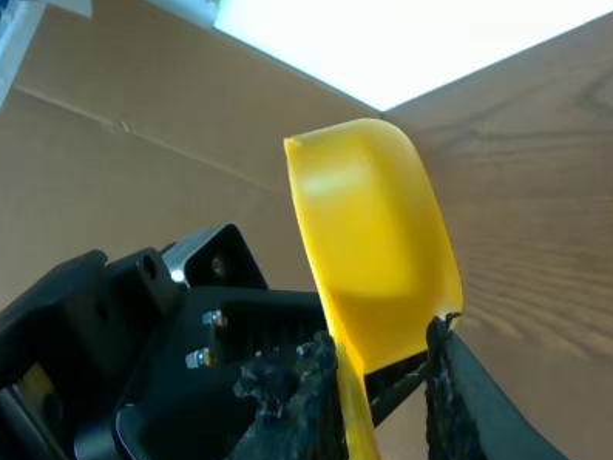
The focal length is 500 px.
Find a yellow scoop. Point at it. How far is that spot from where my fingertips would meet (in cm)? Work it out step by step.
Where the fingertips would meet: pixel (364, 383), depth ≈ 9.5 cm
Yellow scoop: pixel (379, 250), depth ≈ 10.5 cm
Ahead = object depth - fingertip depth = 10.5 - 9.5 = 1.0 cm
Right of the fingertips ≈ 0.3 cm
Down from the fingertips ≈ -2.4 cm
Total distance = √(ahead² + right² + down²) = √(1.0² + 0.3² + (-2.4)²) = 2.6 cm
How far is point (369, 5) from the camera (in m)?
0.677
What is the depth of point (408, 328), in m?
0.106
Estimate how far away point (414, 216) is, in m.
0.109
